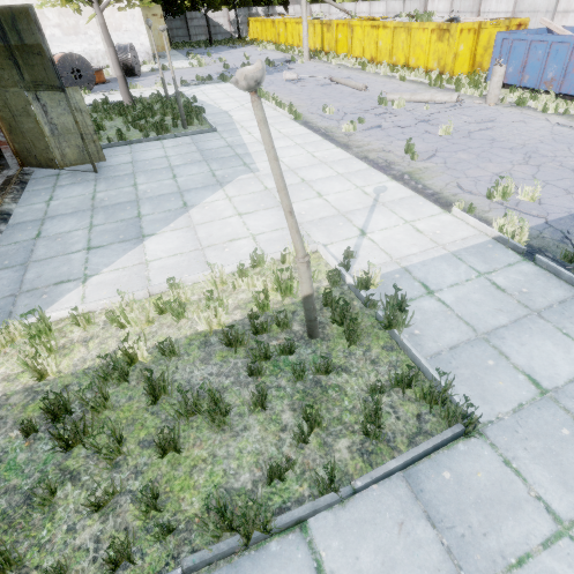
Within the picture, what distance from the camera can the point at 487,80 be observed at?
56.2 ft

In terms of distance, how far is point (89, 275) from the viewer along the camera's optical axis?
264 inches

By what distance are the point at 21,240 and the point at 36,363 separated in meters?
4.02

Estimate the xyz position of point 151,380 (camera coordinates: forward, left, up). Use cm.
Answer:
(429, 148, -102)

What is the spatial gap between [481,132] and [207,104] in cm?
1234

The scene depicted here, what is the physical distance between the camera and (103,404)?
4483mm

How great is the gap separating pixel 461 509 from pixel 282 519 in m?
1.58

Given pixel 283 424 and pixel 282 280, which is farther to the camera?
pixel 282 280

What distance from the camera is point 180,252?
7.08 meters

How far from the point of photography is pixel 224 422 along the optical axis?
13.4 feet

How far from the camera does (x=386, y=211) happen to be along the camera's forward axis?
771cm

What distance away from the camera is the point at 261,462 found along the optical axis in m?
3.83

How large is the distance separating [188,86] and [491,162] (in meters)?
19.0

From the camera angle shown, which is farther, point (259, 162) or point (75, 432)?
point (259, 162)

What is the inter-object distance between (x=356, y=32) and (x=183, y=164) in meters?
22.7

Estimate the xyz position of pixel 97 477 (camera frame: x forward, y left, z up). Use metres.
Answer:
(3.90, 1.83, -1.85)

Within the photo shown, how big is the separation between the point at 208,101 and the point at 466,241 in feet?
52.4

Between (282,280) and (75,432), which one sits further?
(282,280)

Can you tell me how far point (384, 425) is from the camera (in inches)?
150

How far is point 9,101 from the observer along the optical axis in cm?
998

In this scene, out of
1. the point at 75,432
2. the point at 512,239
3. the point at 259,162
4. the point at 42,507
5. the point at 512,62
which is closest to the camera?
the point at 42,507

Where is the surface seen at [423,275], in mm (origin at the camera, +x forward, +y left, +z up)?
(5911, -2253, 208)

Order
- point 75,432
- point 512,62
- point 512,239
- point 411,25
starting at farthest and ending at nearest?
1. point 411,25
2. point 512,62
3. point 512,239
4. point 75,432
